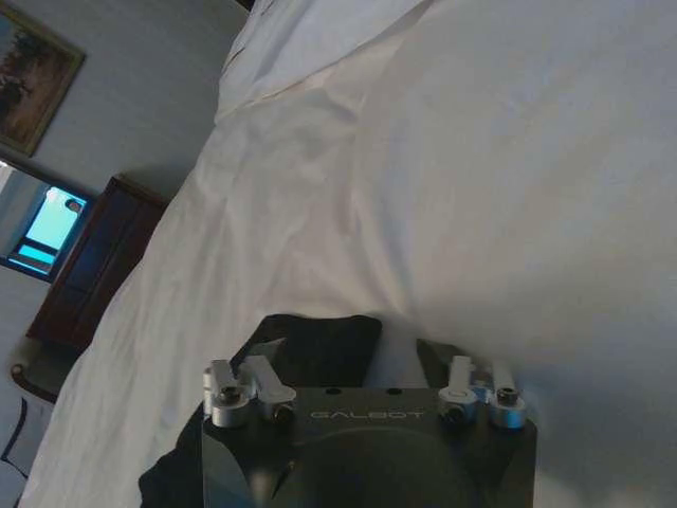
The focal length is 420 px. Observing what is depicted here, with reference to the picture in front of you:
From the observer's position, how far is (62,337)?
8.604 feet

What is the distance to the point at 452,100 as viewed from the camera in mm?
239

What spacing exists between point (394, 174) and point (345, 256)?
0.192ft

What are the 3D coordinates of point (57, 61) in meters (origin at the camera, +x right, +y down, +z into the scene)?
(-1.783, -1.258, 2.657)

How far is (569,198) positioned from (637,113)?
0.036 m

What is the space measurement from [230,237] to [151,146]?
9.297ft

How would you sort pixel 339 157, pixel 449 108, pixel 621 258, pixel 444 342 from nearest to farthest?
pixel 621 258 < pixel 444 342 < pixel 449 108 < pixel 339 157

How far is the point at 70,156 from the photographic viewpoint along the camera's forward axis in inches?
110.32

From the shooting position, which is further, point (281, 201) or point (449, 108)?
point (281, 201)

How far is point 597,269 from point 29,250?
3.432 m

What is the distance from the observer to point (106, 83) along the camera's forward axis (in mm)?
2785

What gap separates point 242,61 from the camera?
2.645 feet

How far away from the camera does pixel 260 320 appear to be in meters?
0.338

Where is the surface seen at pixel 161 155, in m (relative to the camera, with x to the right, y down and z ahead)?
(-1.257, -0.741, 3.015)

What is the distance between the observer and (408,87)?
0.284 meters

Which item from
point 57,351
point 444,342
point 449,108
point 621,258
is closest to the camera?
point 621,258

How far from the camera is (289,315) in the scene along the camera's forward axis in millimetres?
294

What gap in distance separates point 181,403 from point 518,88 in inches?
14.98

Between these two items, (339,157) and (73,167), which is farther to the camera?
(73,167)

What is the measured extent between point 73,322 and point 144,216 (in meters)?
0.813

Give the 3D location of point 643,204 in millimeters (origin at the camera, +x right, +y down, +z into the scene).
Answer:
(102, -17, 135)

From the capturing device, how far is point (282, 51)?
0.634 m
